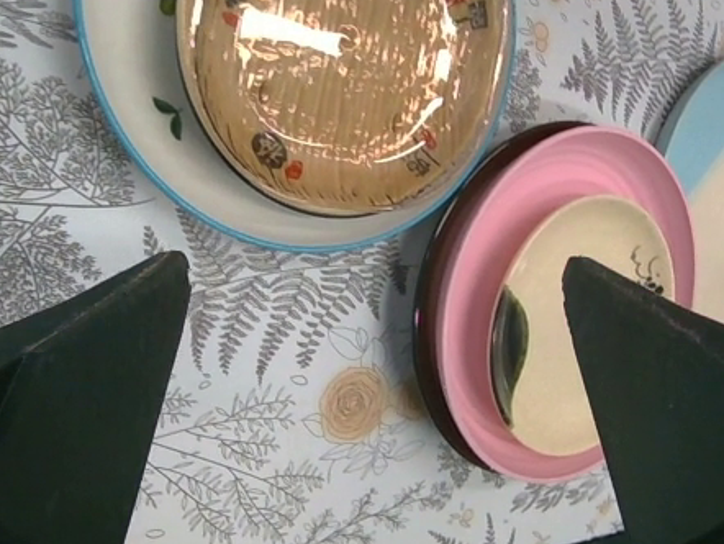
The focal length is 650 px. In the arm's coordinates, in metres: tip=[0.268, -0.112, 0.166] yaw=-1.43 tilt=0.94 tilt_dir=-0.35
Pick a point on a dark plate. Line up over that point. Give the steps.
Dark plate: at (456, 218)
Going straight down, the gripper lands at: (204, 214)
Error right in the image ≈ 0.116 m
Error up in the image ≈ -0.008 m
Image right, in the arm's axes = (cos(yaw), sin(yaw)) = (cos(-1.43), sin(-1.43)) = (0.140, -0.990)
Image up, in the arm's axes = (-sin(yaw), cos(yaw)) = (0.990, 0.140)
Move = error right × image right + error up × image up = 0.116 × (0.140, -0.990) + (-0.008) × (0.990, 0.140) = (0.008, -0.116) m
Goal = tip + move = (0.268, -0.112) + (0.008, -0.116) = (0.276, -0.228) m
Length of the move = √(0.008² + (-0.116)²) = 0.116 m
Already lined up (within 0.02 m)? 0.116 ≥ 0.02, so no
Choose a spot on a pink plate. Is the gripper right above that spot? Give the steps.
Pink plate: at (587, 161)
Going straight down, the gripper lands at: (204, 214)
Error right in the image ≈ 0.206 m
Error up in the image ≈ 0.017 m
Image right, in the arm's axes = (cos(yaw), sin(yaw)) = (cos(-1.43), sin(-1.43)) = (0.140, -0.990)
Image up, in the arm's axes = (-sin(yaw), cos(yaw)) = (0.990, 0.140)
Move = error right × image right + error up × image up = 0.206 × (0.140, -0.990) + 0.017 × (0.990, 0.140) = (0.046, -0.202) m
Goal = tip + move = (0.268, -0.112) + (0.046, -0.202) = (0.314, -0.314) m
Length of the move = √(0.046² + (-0.202)²) = 0.207 m
Lined up (within 0.02 m)? 0.207 ≥ 0.02, so no
